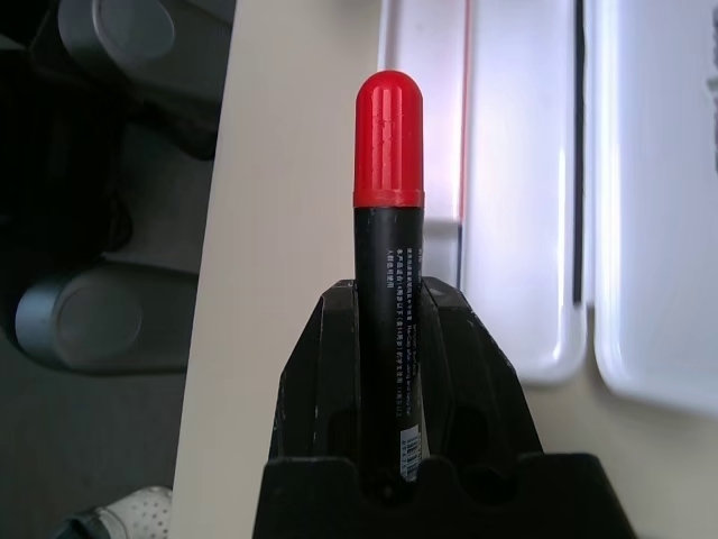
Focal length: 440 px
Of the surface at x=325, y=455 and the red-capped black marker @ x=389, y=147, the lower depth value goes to the surface at x=325, y=455.
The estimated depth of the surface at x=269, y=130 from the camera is 19.8 centimetres.
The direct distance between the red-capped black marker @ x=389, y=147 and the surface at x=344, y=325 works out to 4.4 centimetres.
